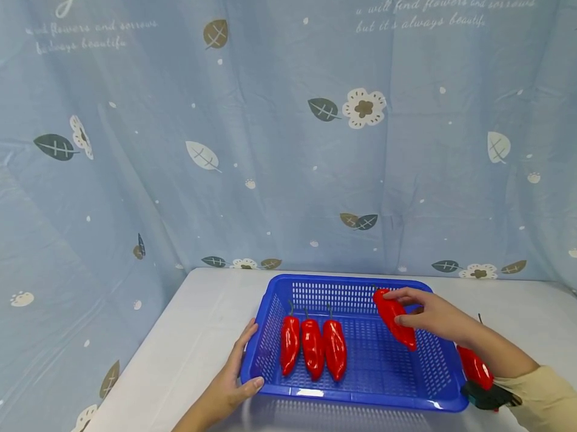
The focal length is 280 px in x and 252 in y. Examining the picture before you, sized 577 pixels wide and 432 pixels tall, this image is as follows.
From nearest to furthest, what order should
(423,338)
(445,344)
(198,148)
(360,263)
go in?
(445,344) → (423,338) → (198,148) → (360,263)

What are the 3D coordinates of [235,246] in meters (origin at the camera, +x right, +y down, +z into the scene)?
(-0.142, 0.092, 0.772)

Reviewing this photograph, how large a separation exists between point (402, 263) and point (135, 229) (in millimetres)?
650

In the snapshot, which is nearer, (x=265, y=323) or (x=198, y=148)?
(x=265, y=323)

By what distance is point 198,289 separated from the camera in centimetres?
75.9

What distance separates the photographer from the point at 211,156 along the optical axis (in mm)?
611

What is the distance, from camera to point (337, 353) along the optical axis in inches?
20.93

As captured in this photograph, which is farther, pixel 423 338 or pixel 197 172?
pixel 197 172

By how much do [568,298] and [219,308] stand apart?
79.1 cm

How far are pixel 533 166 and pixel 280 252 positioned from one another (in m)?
0.609

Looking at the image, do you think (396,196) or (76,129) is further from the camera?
(396,196)

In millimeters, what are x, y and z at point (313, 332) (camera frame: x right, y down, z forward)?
(52, 265, 571)

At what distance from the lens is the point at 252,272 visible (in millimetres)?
805

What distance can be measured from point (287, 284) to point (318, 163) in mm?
305

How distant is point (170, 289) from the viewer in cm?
75.8

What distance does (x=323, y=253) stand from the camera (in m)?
0.738

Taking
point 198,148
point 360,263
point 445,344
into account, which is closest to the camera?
point 445,344

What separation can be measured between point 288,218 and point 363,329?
323 millimetres

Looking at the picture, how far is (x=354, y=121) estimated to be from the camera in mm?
531

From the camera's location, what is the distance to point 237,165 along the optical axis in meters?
0.611

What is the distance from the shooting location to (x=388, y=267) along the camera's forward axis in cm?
73.7

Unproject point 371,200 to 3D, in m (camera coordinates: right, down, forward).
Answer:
(0.189, -0.039, 0.622)

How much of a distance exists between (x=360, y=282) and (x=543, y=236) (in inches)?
17.53
